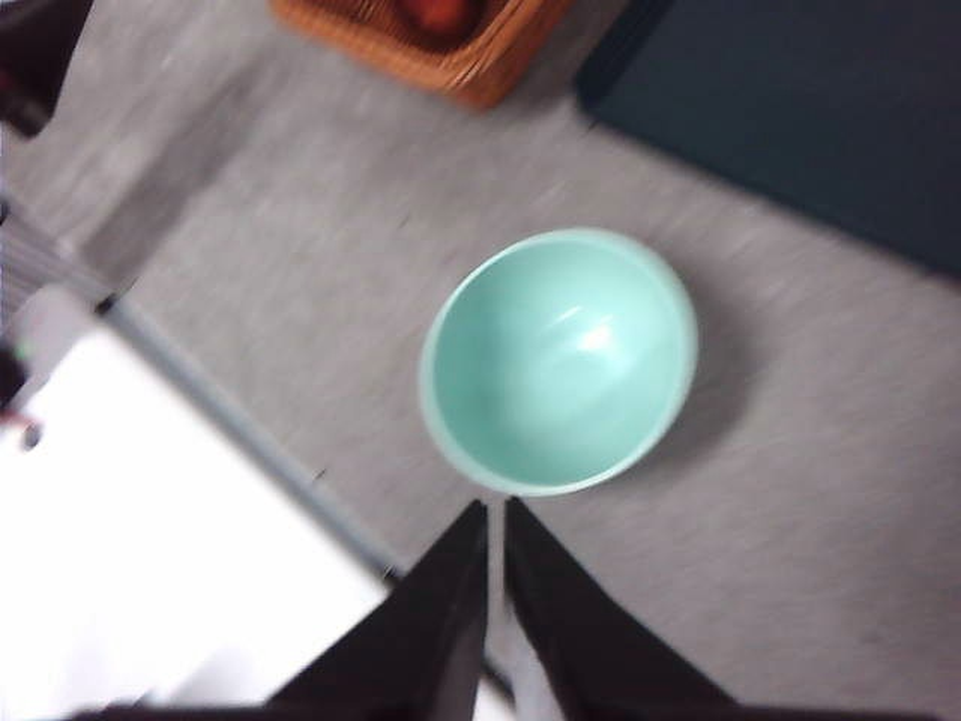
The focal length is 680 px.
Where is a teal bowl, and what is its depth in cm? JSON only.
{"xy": [559, 361], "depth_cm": 35.0}
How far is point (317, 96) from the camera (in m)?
0.477
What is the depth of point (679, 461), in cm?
31.6
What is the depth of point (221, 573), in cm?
37.1
